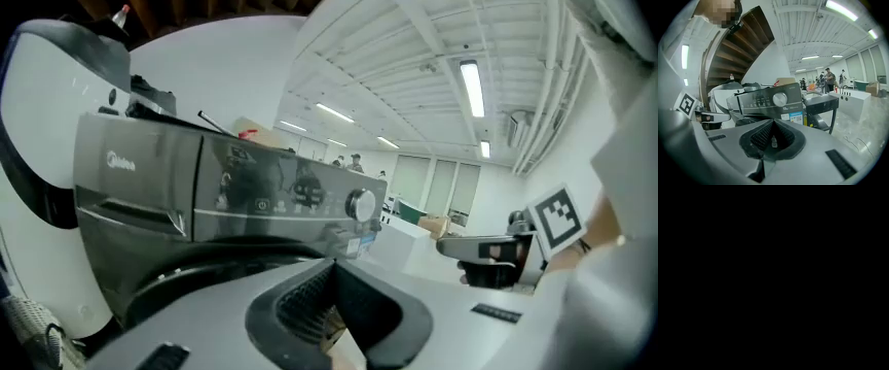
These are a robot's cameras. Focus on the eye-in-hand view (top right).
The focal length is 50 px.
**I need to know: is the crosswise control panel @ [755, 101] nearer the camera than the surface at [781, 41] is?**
Yes

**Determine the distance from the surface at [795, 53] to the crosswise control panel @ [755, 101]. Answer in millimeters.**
Approx. 3542 millimeters

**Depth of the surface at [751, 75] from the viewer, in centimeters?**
Approx. 181.8 centimeters

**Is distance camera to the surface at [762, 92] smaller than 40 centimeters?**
Yes

